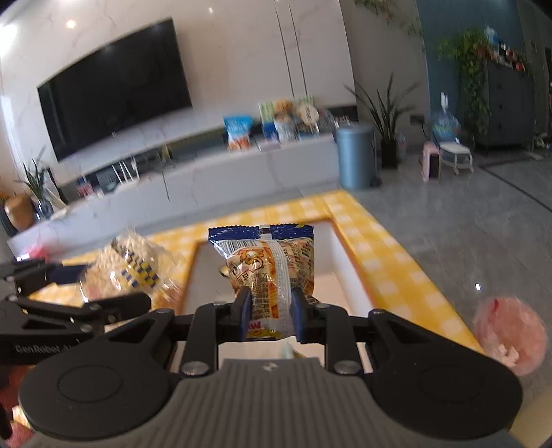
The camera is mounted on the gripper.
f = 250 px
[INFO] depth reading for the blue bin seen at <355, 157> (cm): 150
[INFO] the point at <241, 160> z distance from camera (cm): 161
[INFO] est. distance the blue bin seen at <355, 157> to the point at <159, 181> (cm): 127
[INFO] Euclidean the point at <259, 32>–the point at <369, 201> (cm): 137
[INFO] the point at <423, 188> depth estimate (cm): 150
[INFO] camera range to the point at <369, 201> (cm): 147
